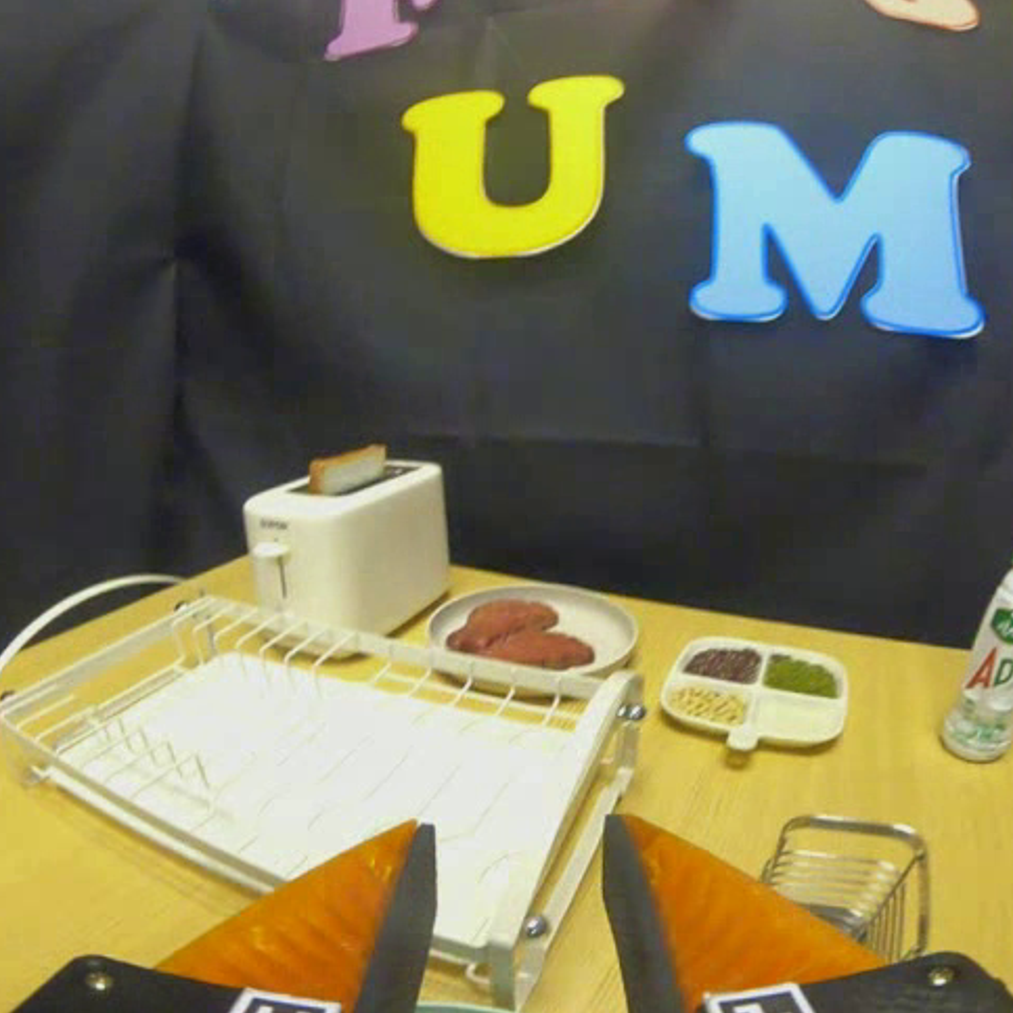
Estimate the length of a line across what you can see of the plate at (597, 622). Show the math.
Real span ≈ 21.0 cm
Opposite edges: (426, 623), (638, 634)
Span in pixels = √((638 − 426)² + (634 − 623)²) = 212 px
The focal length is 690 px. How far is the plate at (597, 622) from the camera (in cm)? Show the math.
Depth = focal length × real span ÷ span in pixels = 690 × 21.0 ÷ 212 = 68.3 cm
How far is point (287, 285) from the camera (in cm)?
91.2
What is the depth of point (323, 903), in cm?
10.1
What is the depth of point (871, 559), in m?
0.765
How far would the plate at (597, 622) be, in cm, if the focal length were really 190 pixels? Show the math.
Depth = focal length × real span ÷ span in pixels = 190 × 21.0 ÷ 212 = 18.8 cm
